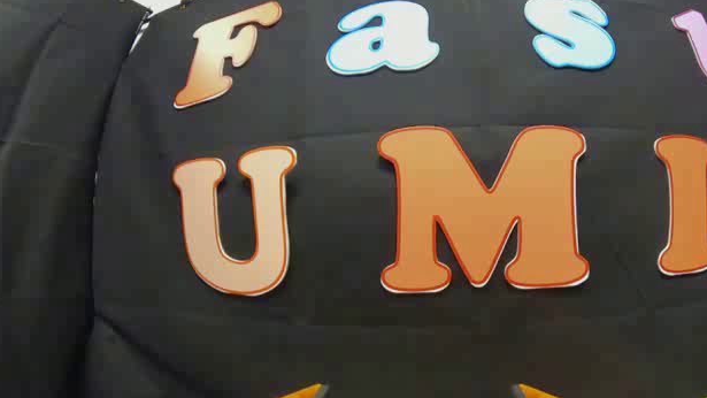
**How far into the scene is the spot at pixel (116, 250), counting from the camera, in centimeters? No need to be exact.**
84 cm

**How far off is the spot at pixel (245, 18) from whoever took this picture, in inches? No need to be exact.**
31 in

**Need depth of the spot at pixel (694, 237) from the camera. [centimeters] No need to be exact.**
48 cm

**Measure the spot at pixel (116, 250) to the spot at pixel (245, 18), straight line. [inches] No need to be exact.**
29 in

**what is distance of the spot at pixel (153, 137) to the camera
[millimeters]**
831 mm

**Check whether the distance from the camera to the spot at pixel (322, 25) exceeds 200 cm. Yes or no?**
no

